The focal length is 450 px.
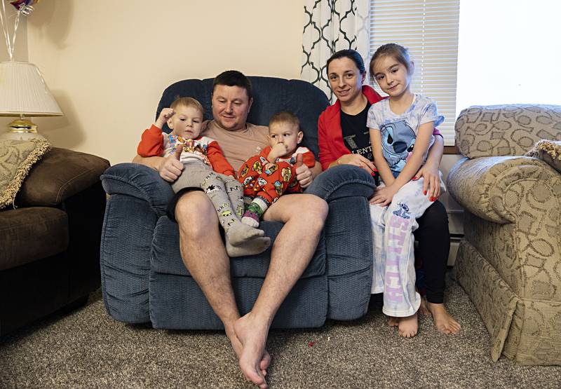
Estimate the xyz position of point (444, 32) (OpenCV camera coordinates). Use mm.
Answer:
(948, -938, 2631)

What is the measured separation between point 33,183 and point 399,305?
4.94 feet

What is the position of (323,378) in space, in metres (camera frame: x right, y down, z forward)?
(0.13, 0.56, 1.38)

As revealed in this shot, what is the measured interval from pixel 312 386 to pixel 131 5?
2.46 metres

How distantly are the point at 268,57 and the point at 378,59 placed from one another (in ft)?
3.41

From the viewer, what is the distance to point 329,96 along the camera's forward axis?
2621 millimetres

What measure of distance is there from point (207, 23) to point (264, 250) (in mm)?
1761

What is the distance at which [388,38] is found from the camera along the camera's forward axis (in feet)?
8.84

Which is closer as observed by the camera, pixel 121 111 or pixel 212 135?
pixel 212 135

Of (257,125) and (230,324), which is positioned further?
(257,125)

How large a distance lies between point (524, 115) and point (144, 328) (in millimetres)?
1928

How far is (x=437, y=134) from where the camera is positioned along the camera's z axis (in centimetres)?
193

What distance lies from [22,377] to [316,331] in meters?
0.98

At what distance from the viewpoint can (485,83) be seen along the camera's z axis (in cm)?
271

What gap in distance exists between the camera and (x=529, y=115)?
212 cm

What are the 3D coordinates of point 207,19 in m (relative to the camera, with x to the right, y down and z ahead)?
(-0.44, -1.05, 2.73)

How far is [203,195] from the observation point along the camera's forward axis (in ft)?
5.07

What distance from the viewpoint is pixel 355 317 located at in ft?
5.45

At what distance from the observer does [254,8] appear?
2.68 m

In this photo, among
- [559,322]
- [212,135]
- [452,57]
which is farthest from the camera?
[452,57]

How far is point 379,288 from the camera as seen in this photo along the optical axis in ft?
5.62

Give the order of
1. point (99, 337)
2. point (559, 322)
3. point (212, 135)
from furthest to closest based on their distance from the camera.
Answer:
1. point (212, 135)
2. point (99, 337)
3. point (559, 322)
